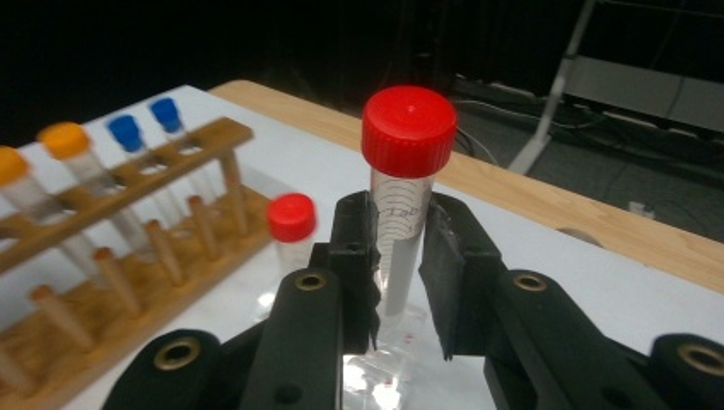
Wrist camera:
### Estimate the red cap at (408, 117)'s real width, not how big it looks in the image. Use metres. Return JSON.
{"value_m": 0.017}

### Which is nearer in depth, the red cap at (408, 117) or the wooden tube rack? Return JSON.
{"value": "red cap"}

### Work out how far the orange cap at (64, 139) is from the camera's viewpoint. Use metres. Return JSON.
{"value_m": 0.198}

